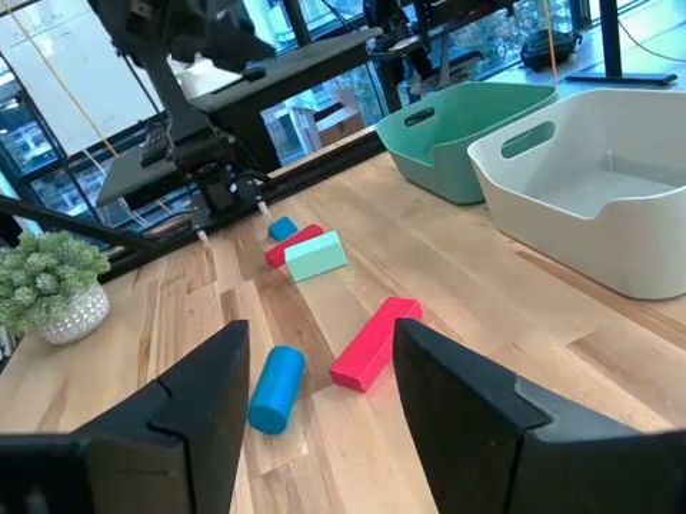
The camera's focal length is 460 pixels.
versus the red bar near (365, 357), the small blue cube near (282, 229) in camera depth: farther
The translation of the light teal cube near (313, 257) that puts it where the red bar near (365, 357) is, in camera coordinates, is 1.1 in to the right, 2.9 in down and 6.2 in back.
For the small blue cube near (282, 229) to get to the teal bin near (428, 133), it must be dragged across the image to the right.
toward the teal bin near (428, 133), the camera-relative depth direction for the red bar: farther
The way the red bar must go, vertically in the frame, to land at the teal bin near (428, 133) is up.
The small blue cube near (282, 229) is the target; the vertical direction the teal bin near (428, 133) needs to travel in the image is down.
